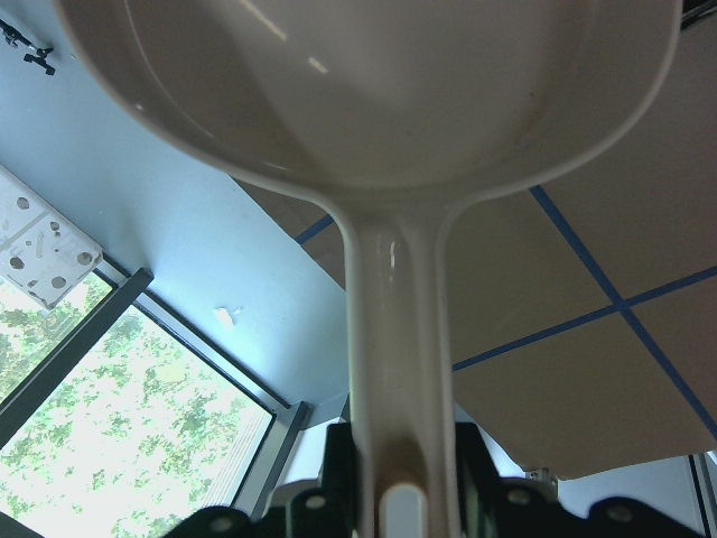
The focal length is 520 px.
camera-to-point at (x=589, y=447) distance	64.0cm.
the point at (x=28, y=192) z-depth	178.4cm.
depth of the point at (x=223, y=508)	10.7cm.
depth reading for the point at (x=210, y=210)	160.5cm.
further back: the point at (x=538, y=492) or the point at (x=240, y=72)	The point at (x=240, y=72).
